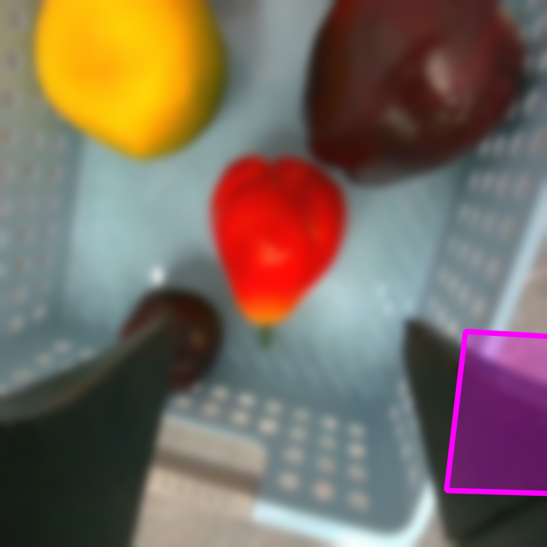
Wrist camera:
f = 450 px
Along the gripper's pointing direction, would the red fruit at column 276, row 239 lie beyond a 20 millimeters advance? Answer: yes
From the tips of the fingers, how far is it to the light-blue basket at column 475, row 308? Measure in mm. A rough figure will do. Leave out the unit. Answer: 71
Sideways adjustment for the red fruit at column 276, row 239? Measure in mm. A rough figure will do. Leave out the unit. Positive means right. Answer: -4
